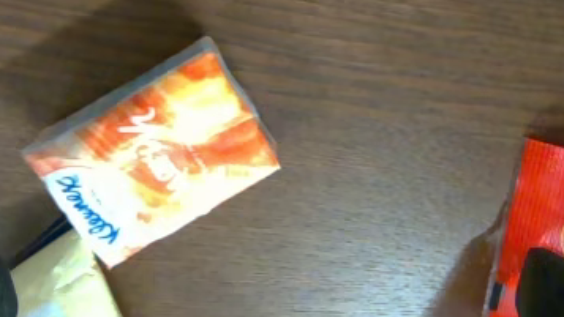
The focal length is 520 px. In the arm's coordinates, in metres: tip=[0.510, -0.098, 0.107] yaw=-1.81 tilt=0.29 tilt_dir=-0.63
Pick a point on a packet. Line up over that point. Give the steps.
Packet: pixel (165, 147)
Going straight down, the gripper lands at: (239, 151)
Offset right in the image ≈ -0.025 m
Offset up in the image ≈ 0.003 m
Image right, in the arm's axes = (cos(yaw), sin(yaw)) = (cos(-1.81), sin(-1.81)) = (-0.237, -0.972)
Image up, in the arm's axes = (-sin(yaw), cos(yaw)) = (0.972, -0.237)
Move = offset right × image right + offset up × image up = -0.025 × (-0.237, -0.972) + 0.003 × (0.972, -0.237) = (0.009, 0.024) m
New position = tip + move = (0.510, -0.098) + (0.009, 0.024) = (0.519, -0.074) m
Distance to move = √(0.009² + 0.024²) = 0.026 m
Lined up before the move (within 0.02 m)? 0.026 ≥ 0.02, so no
